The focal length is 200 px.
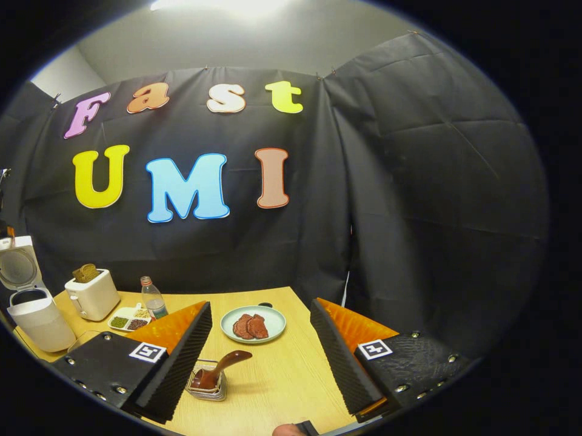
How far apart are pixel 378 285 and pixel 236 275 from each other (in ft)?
2.054

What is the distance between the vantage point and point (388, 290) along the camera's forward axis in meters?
0.641

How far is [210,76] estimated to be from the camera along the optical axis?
29.46 inches

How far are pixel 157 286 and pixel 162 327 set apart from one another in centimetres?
84.7

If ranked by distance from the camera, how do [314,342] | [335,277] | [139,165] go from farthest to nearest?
1. [335,277]
2. [139,165]
3. [314,342]

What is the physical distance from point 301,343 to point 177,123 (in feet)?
3.566

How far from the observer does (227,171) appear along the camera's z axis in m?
0.797

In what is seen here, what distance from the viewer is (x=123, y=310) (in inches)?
17.11

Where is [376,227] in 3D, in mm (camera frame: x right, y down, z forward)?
(344, 41, 727)

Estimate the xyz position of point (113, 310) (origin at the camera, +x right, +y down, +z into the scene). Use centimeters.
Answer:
(-66.1, 41.9, 41.8)

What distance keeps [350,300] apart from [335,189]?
598 millimetres

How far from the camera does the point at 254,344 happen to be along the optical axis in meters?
0.422

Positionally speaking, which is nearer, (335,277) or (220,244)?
(220,244)

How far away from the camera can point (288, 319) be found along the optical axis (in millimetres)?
556

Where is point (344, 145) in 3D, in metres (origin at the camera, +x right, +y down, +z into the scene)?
(0.274, -0.399, 0.876)

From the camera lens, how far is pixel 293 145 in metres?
0.928

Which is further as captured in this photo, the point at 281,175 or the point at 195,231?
the point at 281,175

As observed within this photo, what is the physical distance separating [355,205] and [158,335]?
2.791 ft

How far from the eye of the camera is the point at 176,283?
2.381 feet

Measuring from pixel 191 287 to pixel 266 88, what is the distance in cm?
126.9

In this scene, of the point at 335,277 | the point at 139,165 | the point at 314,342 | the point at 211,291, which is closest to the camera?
the point at 314,342

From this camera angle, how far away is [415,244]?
584 mm

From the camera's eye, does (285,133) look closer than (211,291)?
No
